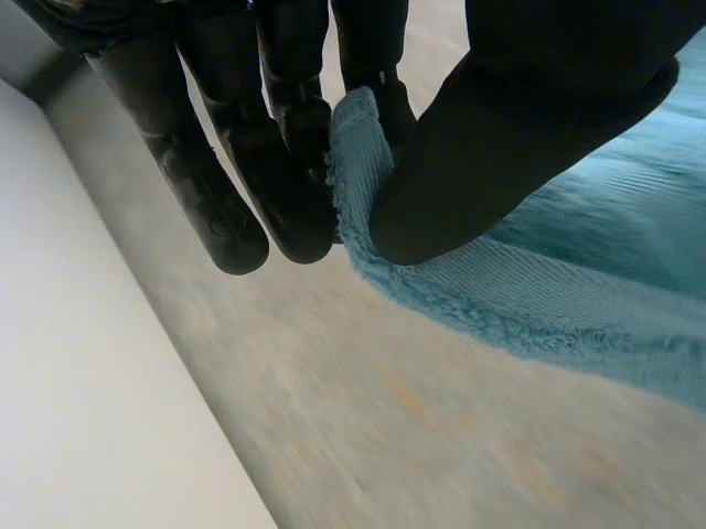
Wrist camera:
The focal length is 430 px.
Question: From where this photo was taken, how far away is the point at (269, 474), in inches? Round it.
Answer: Roughly 21 inches from the viewpoint.

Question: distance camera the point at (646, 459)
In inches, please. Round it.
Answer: It's about 17 inches away.

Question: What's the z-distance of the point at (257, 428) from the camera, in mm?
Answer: Approximately 559 millimetres.

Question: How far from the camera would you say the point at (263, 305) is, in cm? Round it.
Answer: Somewhere near 62 centimetres.

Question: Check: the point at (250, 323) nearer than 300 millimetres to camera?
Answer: no

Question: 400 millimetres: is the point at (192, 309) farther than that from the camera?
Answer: yes

